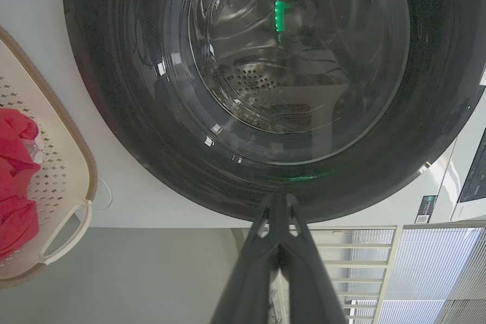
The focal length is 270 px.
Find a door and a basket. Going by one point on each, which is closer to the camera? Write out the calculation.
Door: pixel (110, 105), depth ≈ 32.3 cm
Basket: pixel (82, 154), depth ≈ 39.4 cm
Depths: 32.3 < 39.4
Closer to the camera: door
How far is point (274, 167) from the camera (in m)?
0.390
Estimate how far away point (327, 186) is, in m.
0.385
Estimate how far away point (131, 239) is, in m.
0.697
